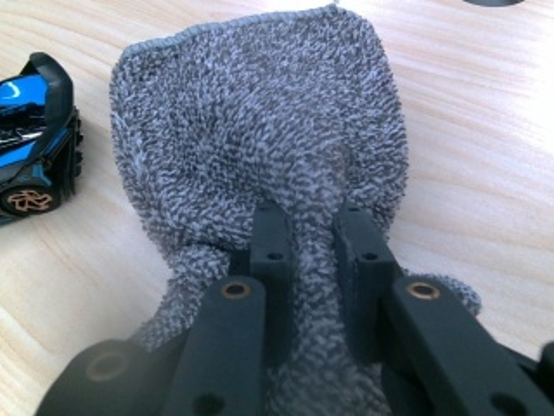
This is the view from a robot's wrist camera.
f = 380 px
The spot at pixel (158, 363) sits 0.062 m from the camera.
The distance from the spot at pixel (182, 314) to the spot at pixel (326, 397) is 0.036 m.
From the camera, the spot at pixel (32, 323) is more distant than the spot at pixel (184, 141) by 0.033 m.
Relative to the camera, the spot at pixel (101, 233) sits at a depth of 0.164 m.
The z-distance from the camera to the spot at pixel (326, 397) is 0.079 m.
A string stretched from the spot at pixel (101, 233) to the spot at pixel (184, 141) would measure 0.076 m.
